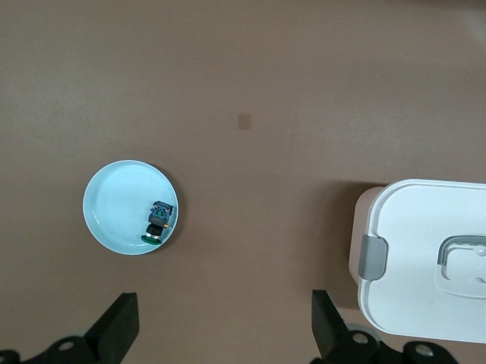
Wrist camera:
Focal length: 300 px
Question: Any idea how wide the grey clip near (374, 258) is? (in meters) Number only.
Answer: 0.038

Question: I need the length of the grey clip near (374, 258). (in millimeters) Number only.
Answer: 67

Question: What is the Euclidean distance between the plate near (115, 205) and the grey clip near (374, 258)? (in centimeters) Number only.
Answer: 47.8

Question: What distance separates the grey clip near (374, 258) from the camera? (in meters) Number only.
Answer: 0.429

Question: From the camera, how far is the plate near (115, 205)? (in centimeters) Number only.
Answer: 58.1

